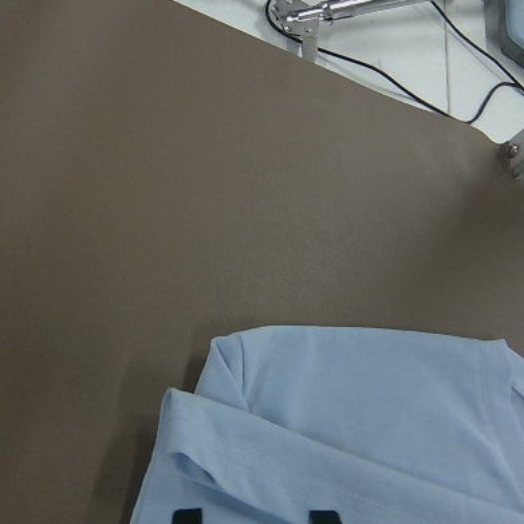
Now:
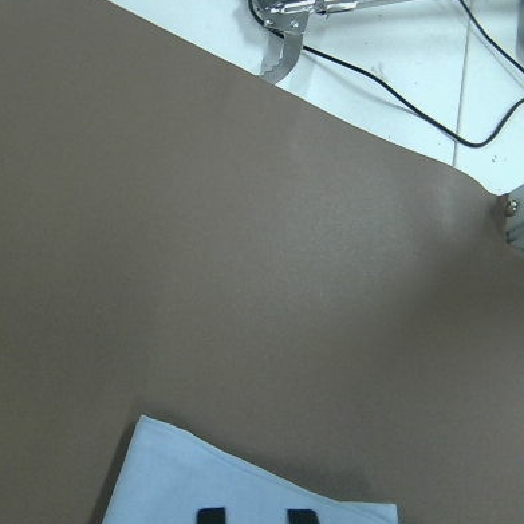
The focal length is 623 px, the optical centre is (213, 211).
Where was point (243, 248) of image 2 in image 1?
[319, 185]
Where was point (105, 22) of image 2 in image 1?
[187, 22]
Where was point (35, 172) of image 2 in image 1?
[161, 132]
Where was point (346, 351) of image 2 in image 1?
[407, 257]
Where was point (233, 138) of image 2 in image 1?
[297, 106]
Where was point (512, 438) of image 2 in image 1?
out of view
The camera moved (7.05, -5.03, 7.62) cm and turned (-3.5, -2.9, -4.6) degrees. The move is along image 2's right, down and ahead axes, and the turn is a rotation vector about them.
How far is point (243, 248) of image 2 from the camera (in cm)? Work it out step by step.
In image 1: (319, 185)
Lens distortion: small
Without the rotation = (319, 185) rotated by (3.5, 2.9, 4.6) degrees = (356, 156)
Shift in x = 356 - 243 = 113 px
Pixels from centre = 356 - 213 = 143 px
Depth = (focal length · move right - pixels from centre · move ahead) / shift = (623 · 7.05 - 143 · 7.62) / 113 = (4392.15 - 1089.66) / 113 = 3302.49 / 113 = 29.2 cm
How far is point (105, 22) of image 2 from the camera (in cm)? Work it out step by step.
In image 1: (187, 22)
Lens distortion: small
Without the rotation = (187, 22) rotated by (3.5, 2.9, 4.6) degrees = (235, -21)
Shift in x = 235 - 105 = 130 px
Pixels from centre = 235 - 213 = 22 px
Depth = (focal length · move right - pixels from centre · move ahead) / shift = (623 · 7.05 - 22 · 7.62) / 130 = (4392.15 - 167.64) / 130 = 4224.51 / 130 = 32.5 cm
